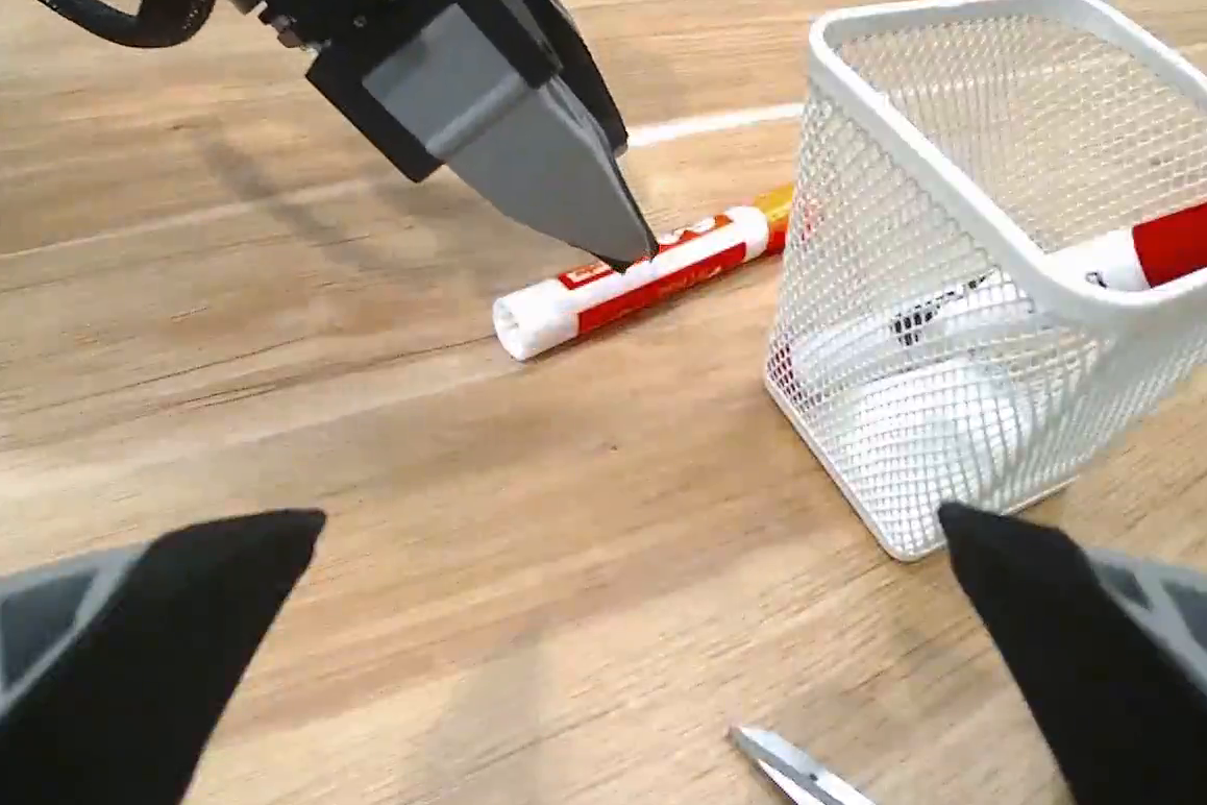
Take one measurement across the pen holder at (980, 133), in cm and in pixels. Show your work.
Physical span ≈ 13.3 cm
Edge pixels: (778, 404), (1165, 47)
Span in the image = √((1165 − 778)² + (404 − 47)²) = 527 px
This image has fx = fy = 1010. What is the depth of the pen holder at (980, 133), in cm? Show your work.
Depth = focal length × physical span / span in the image = 1010 × 13.3 / 527 = 25.5 cm
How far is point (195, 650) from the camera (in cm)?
9.1
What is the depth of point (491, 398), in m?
0.272
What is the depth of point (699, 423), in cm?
27.7
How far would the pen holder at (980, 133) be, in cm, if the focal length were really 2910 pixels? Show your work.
Depth = focal length × physical span / span in the image = 2910 × 13.3 / 527 = 73.4 cm
